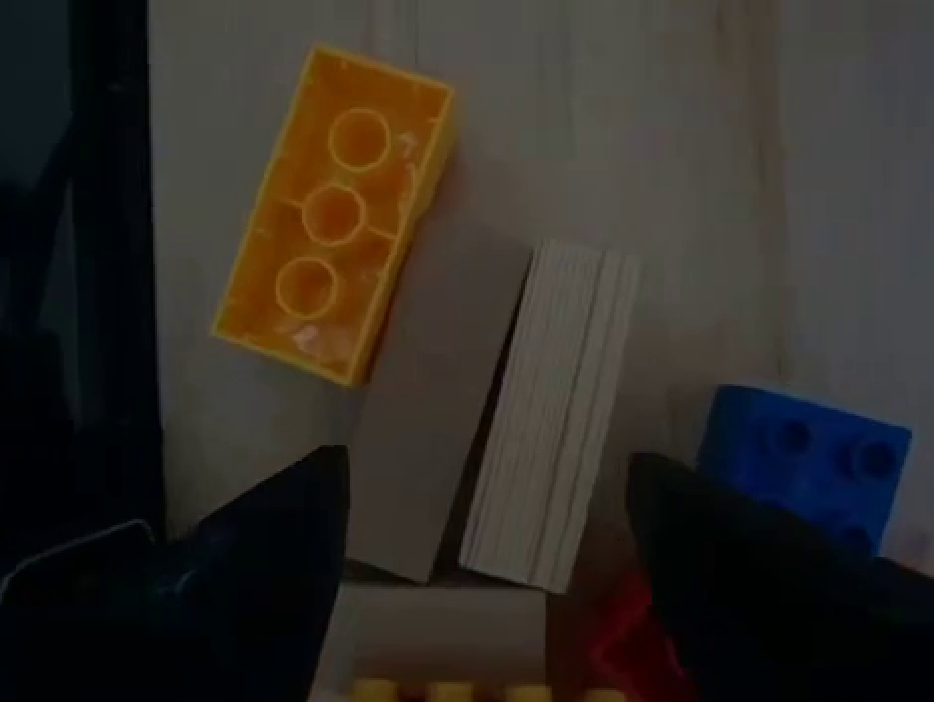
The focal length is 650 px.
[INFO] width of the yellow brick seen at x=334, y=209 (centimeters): 3.3
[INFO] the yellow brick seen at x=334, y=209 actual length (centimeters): 6.3
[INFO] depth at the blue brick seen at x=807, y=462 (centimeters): 12.2
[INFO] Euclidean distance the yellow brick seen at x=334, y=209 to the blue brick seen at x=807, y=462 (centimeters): 10.5
